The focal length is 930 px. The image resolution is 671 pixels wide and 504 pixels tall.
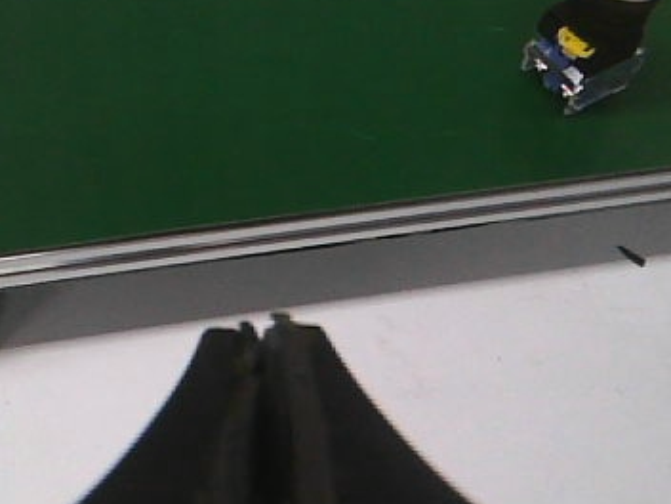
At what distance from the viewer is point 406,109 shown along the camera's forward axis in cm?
36.6

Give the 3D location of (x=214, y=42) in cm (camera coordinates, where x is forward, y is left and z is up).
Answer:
(37.3, 4.9, 8.5)

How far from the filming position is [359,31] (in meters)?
0.384

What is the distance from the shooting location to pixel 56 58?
0.360 metres

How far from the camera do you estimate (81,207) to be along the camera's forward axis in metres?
0.327

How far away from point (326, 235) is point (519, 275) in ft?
0.354

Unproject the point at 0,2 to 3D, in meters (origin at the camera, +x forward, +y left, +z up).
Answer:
(0.370, 0.138, 0.102)

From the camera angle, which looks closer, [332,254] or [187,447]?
[187,447]

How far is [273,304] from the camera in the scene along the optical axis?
39.5cm

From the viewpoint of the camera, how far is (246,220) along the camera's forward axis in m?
0.332

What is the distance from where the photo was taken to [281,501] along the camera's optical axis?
96 millimetres

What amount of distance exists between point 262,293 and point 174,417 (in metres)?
0.302

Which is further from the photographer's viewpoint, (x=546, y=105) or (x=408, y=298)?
(x=408, y=298)

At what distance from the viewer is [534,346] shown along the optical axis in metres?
0.399

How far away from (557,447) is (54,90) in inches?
9.41

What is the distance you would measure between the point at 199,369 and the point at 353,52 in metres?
0.288

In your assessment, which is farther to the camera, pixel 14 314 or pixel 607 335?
pixel 607 335

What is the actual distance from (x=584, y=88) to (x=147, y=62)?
6.66 inches

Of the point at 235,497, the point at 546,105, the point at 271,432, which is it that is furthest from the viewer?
the point at 546,105

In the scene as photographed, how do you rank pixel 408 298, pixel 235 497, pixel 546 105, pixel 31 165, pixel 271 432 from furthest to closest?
pixel 408 298 > pixel 546 105 > pixel 31 165 > pixel 271 432 > pixel 235 497

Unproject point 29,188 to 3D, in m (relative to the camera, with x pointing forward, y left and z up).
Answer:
(0.328, 0.110, 0.023)

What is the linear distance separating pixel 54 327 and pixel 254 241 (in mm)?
99

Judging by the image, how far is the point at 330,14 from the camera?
1.272 feet
